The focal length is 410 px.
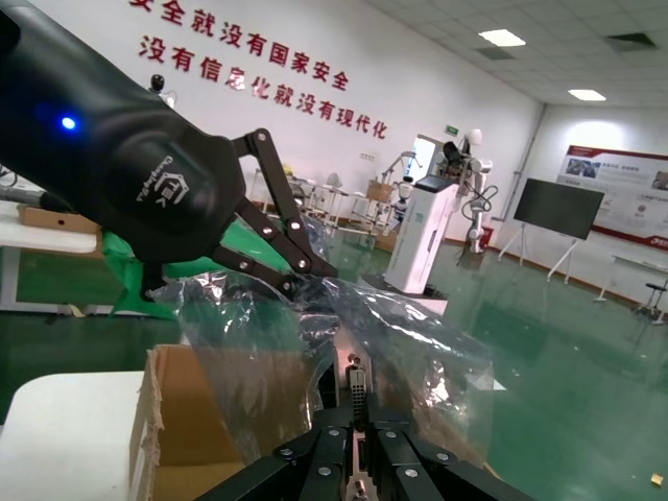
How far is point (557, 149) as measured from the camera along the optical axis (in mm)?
6818

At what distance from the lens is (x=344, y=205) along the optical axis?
5.975m

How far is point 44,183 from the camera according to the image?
0.619ft

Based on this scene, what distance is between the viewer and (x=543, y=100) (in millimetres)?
7102

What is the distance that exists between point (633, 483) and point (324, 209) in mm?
4608

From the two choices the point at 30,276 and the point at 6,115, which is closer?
the point at 6,115

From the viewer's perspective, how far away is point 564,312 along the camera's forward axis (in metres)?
4.755

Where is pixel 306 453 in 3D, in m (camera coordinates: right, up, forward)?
(-0.008, -0.054, 0.109)

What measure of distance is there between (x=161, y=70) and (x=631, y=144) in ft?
21.758

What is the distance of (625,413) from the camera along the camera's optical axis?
270.0cm

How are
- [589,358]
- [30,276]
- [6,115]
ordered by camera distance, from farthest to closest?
[589,358]
[30,276]
[6,115]

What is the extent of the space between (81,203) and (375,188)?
5.791m

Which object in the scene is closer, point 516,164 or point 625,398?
point 625,398

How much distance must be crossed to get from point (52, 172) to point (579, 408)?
3126 millimetres

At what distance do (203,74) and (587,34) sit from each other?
4.699 metres

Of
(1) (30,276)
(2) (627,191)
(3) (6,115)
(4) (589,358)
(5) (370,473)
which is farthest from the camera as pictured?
(2) (627,191)

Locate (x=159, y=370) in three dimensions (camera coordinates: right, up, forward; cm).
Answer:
(-19.6, -13.0, 45.1)

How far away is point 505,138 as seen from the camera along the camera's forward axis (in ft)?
23.414

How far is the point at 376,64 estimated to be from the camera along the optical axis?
234.19 inches

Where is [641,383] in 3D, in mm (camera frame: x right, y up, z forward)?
(2476, -1058, 3280)

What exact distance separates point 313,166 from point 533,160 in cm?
397.1

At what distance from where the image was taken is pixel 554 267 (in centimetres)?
630.6
